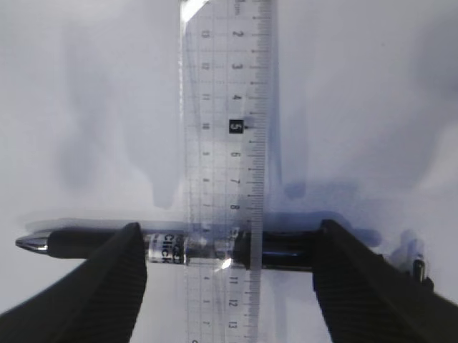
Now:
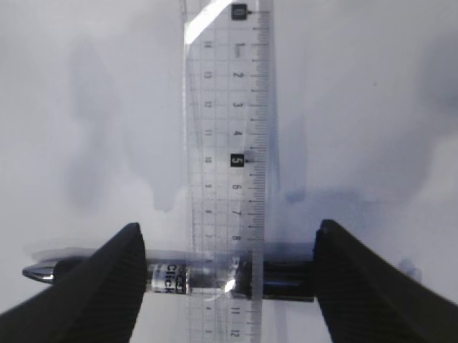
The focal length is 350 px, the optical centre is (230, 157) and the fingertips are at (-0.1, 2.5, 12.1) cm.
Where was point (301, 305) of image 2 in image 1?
[300, 275]
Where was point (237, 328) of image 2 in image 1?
[236, 298]
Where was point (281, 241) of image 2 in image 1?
[282, 211]
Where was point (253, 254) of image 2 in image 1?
[252, 223]
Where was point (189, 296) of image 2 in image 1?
[186, 266]
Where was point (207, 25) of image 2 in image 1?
out of view
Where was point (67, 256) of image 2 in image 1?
[61, 227]
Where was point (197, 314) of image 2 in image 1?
[194, 284]
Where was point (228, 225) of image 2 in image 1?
[226, 195]
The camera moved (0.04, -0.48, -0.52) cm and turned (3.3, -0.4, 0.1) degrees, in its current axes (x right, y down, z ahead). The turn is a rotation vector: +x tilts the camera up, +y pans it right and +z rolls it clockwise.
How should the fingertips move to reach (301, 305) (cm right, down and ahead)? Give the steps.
Same point in image 1: (300, 275)
Lens distortion: small
Without the rotation = (300, 275) rotated by (-3.3, 0.4, -0.1) degrees = (304, 298)
Shift in y = 298 - 305 = -7 px, too small to triangulate
Depth ≈ 15.0 cm
Right of the camera = (x - centre x) · depth / focal length = (301 - 230) · 15.0 / 350 = 3.0 cm
Down from the camera = (y - centre y) · depth / focal length = (305 - 157) · 15.0 / 350 = 6.3 cm
Offset = (right, down, depth) - fingertips = (3.0, 6.3, 15.0) - (-0.1, 2.5, 12.1) = (3.1, 3.8, 2.9) cm
Would the fingertips close on that exact spot? no
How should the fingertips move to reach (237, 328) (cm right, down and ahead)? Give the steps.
Same point in image 1: (236, 298)
Lens distortion: small
Without the rotation = (236, 298) rotated by (-3.3, 0.4, -0.1) degrees = (239, 322)
Shift in y = 322 - 328 = -6 px, too small to triangulate
Depth ≈ 14.2 cm
Right of the camera = (x - centre x) · depth / focal length = (237 - 230) · 14.2 / 350 = 0.3 cm
Down from the camera = (y - centre y) · depth / focal length = (328 - 157) · 14.2 / 350 = 6.9 cm
Offset = (right, down, depth) - fingertips = (0.3, 6.9, 14.2) - (-0.1, 2.5, 12.1) = (0.4, 4.4, 2.1) cm
Would the fingertips close on that exact spot? no
